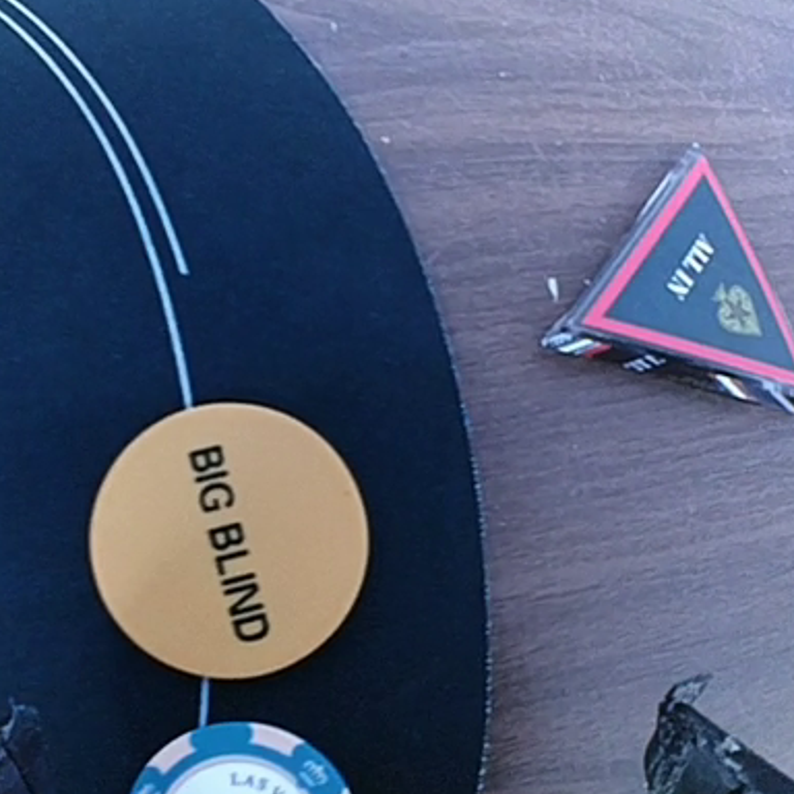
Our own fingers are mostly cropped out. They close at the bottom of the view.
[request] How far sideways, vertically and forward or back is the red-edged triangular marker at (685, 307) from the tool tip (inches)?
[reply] right: 2.8, up: 1.9, forward: 2.7
